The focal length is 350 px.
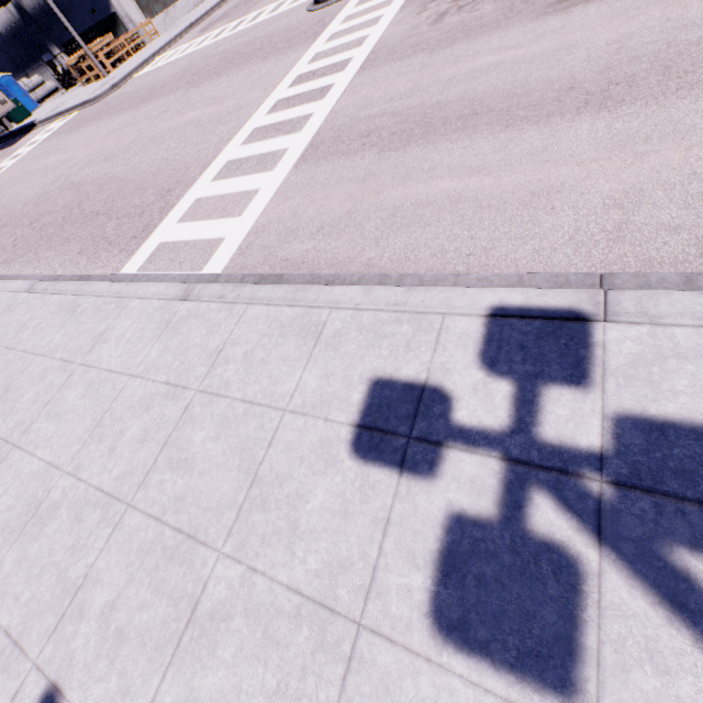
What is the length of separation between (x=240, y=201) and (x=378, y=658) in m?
7.17

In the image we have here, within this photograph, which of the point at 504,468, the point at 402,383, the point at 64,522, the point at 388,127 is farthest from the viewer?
the point at 388,127

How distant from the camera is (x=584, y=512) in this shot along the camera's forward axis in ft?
7.04

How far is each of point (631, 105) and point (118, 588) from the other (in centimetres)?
765

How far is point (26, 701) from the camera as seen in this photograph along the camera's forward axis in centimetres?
269

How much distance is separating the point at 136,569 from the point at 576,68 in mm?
8432

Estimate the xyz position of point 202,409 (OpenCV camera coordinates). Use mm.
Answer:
(-1591, 617, 3758)

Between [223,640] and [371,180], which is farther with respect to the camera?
[371,180]

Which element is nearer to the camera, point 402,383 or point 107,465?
point 402,383

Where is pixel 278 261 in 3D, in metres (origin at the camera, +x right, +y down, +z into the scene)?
(-1.10, -1.34, 5.27)

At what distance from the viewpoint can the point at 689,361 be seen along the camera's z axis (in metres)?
2.40

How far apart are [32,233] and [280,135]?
342 inches

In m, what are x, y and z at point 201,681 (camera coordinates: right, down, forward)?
(-1.01, 2.22, 2.36)

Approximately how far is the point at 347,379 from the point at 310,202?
152 inches

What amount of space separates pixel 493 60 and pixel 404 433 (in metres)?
7.32

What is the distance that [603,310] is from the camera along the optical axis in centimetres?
280

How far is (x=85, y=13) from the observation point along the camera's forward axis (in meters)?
29.5

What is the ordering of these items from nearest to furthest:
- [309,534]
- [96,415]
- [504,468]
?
[504,468] → [309,534] → [96,415]

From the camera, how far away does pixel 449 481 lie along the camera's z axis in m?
2.51

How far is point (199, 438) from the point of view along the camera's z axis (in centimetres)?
354

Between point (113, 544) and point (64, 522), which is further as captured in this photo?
point (64, 522)

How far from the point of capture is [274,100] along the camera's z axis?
9703mm

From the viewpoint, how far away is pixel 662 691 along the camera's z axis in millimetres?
1672
